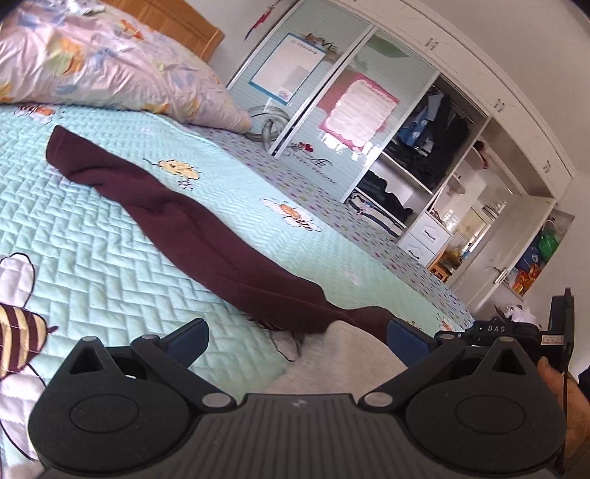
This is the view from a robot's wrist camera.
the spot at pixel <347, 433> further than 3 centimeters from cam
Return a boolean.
true
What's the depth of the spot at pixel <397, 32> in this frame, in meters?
1.817 meters
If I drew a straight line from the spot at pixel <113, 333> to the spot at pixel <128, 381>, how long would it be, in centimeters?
14.9 centimeters
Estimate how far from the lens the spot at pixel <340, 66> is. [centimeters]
201.4 centimeters
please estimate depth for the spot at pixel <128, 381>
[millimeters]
56 millimeters
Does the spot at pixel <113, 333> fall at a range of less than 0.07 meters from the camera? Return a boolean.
false
